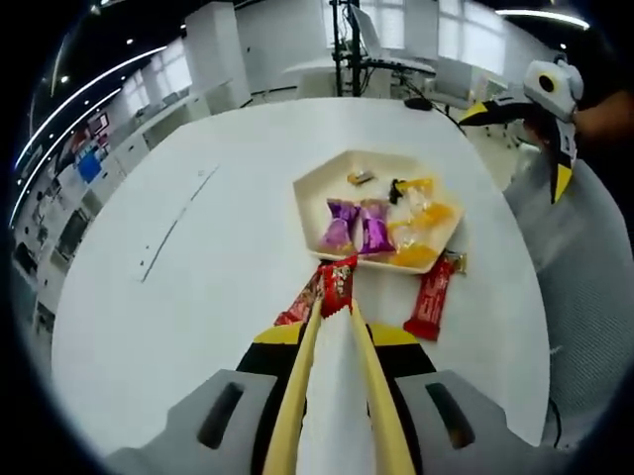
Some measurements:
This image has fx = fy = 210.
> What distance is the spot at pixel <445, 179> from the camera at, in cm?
It's 31.0 cm away.
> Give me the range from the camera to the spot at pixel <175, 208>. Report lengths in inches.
12.7 in from the camera.
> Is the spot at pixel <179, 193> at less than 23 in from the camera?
yes
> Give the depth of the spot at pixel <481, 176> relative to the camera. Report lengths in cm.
31.4 cm from the camera.
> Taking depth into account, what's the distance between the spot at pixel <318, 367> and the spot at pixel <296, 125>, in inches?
I get 20.7 in.
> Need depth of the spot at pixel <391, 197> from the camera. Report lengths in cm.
It's 26.8 cm away.
